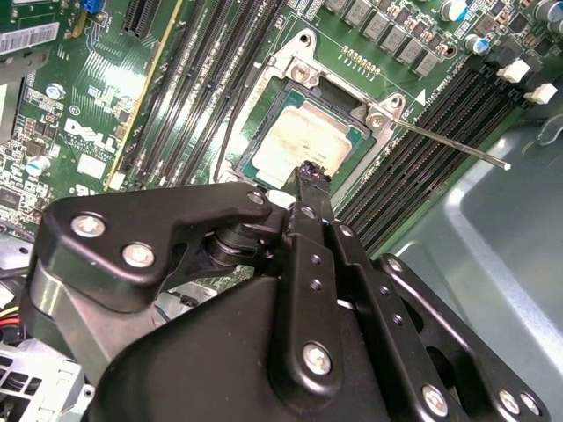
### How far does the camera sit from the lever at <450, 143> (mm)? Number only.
138

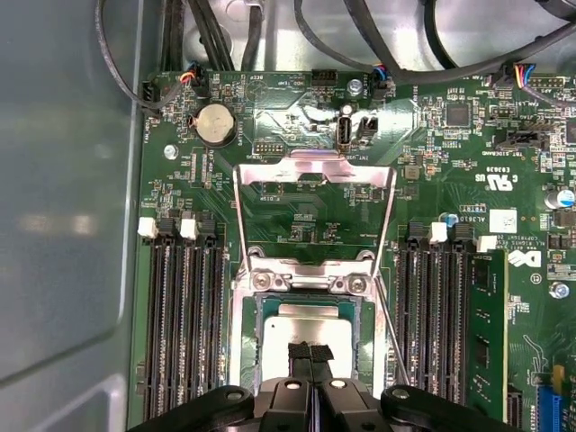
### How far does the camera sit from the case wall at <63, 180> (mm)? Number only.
133

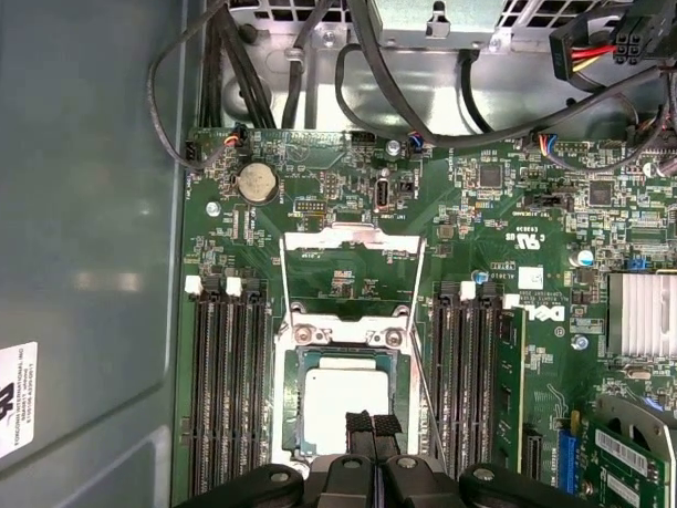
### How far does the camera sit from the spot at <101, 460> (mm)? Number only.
167

